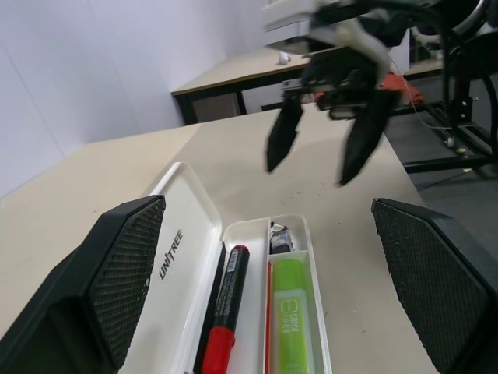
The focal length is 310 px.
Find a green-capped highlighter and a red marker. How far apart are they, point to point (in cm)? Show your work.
Green-capped highlighter: at (291, 354), depth ≈ 19.0 cm
Red marker: at (222, 334), depth ≈ 20.7 cm
Gap in the image plane ≈ 4.5 cm
Depth gap = 20.7 - 19.0 = 1.7 cm
Total distance = √(gap in the image plane² + depth gap²) = √(4.5² + 1.7²) = 4.8 cm
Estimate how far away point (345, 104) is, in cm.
24.6
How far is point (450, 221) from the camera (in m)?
0.073
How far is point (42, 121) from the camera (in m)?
0.697
